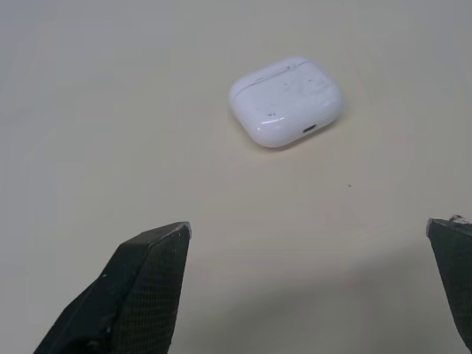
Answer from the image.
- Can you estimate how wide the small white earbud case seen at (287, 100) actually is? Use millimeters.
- 47 mm
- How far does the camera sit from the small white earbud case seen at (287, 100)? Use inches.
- 6 in
